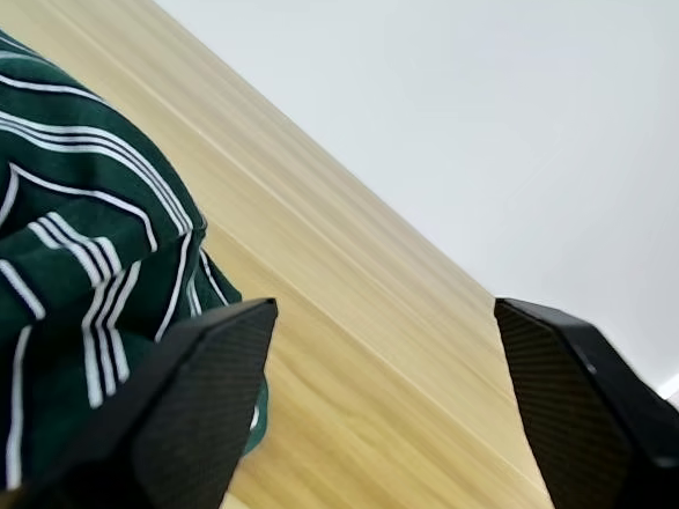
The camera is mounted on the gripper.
Where along the depth axis is the plain white wall at (464, 110), counting from the camera? Give it in cm. Use a full sentence. The scene depth at the plain white wall at (464, 110) is 55.2 centimetres.
What's the distance to the spot at (425, 123) from the camera position? Give it in cm. Use a full sentence. The spot at (425, 123) appears at a camera distance of 56.7 centimetres.
What's the depth to the spot at (385, 72)? Give it in cm. Use a full sentence. Looking through the camera, the spot at (385, 72) is about 55.5 centimetres away.
